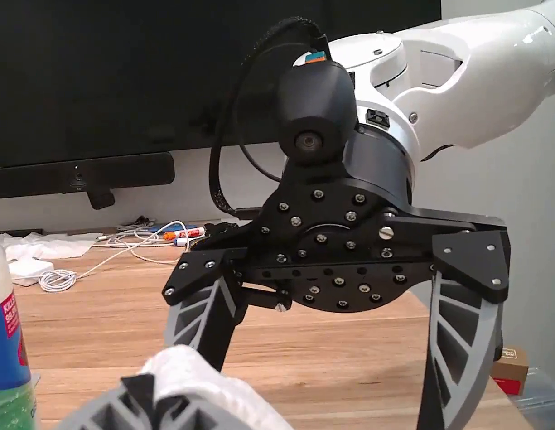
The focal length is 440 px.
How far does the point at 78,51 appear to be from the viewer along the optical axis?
94.7 cm

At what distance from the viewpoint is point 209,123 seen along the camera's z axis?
1037 millimetres

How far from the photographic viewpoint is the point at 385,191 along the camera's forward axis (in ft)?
0.685

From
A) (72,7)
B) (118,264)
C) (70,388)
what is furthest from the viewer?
(72,7)

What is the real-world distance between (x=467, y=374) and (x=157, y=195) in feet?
3.599

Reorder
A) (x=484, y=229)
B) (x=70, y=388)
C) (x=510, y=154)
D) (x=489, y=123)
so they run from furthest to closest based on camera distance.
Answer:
(x=510, y=154) → (x=70, y=388) → (x=489, y=123) → (x=484, y=229)

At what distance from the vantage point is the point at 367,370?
0.501 meters

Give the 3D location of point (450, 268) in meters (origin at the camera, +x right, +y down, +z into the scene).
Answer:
(0.067, 0.020, 0.180)

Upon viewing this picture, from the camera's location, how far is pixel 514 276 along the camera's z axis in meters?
1.412

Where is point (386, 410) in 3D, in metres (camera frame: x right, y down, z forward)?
(0.112, 0.186, 0.434)

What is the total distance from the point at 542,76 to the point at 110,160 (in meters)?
0.878

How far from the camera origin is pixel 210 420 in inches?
3.41

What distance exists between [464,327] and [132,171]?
3.104 feet

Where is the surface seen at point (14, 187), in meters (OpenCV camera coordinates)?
(-0.618, -0.082, 0.964)

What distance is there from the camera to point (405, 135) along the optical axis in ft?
0.892

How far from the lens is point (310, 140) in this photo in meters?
0.200

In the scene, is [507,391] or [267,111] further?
[507,391]

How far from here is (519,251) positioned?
54.89 inches

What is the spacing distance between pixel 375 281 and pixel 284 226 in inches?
1.96

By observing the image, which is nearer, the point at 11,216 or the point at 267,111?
the point at 267,111

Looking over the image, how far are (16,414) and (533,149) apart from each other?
1.434m

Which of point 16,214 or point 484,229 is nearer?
point 484,229

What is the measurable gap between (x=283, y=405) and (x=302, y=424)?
0.033m
